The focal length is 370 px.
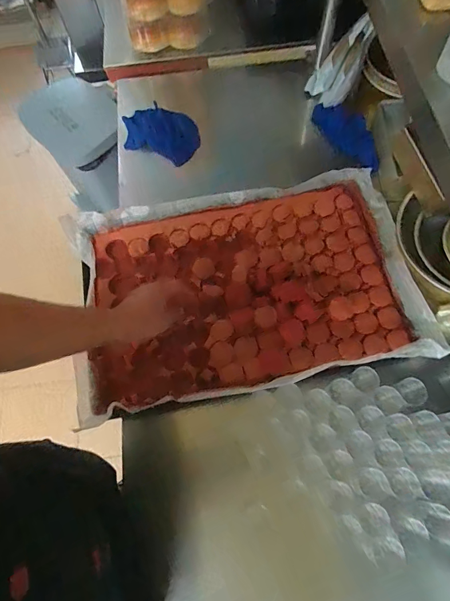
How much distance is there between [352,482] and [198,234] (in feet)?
1.728

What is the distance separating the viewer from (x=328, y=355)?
646 mm

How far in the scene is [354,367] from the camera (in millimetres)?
623

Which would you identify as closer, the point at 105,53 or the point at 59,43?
the point at 105,53

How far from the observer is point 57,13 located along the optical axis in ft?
6.730

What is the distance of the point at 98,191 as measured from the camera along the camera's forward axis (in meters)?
1.790

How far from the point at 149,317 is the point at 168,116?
0.565m

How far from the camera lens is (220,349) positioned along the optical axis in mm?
665

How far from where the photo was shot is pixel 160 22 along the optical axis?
0.894m

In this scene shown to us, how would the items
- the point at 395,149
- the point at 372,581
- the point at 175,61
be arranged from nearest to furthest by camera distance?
the point at 372,581 → the point at 395,149 → the point at 175,61

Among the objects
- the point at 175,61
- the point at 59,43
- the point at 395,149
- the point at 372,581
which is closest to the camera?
the point at 372,581

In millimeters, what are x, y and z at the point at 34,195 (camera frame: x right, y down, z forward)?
(-1010, -557, 1945)

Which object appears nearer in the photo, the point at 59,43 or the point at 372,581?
the point at 372,581

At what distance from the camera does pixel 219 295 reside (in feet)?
2.308

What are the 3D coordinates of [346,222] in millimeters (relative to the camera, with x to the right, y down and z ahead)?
(247, -159, 745)

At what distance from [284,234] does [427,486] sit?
0.500 meters

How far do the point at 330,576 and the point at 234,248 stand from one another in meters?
0.582

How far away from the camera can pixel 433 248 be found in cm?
72.5

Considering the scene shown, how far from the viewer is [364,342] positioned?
2.144ft

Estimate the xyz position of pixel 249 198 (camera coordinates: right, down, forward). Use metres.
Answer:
(0.051, -0.213, 0.765)

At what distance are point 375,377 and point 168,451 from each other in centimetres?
37.6

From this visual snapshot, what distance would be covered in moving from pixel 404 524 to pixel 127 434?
462 mm

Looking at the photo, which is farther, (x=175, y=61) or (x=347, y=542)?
(x=175, y=61)
